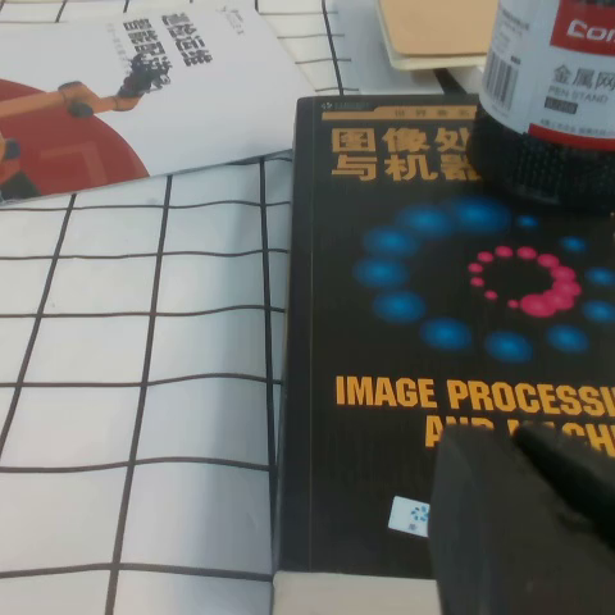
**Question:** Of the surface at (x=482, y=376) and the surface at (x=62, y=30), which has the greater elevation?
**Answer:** The surface at (x=482, y=376) is higher.

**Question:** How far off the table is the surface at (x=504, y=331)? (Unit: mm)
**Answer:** It's 34 mm up.

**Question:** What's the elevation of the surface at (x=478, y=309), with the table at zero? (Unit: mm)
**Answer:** It's 34 mm up.

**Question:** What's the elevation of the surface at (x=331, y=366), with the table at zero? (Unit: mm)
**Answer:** Its height is 34 mm.

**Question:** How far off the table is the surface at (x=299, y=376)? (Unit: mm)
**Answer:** It's 32 mm up.

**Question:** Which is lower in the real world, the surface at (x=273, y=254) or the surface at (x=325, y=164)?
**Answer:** The surface at (x=273, y=254) is lower.

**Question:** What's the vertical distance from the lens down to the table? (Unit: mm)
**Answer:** It's 216 mm up.

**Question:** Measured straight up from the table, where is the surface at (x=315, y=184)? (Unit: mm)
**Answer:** It's 31 mm up.

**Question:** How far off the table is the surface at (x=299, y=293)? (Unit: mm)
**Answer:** It's 31 mm up.

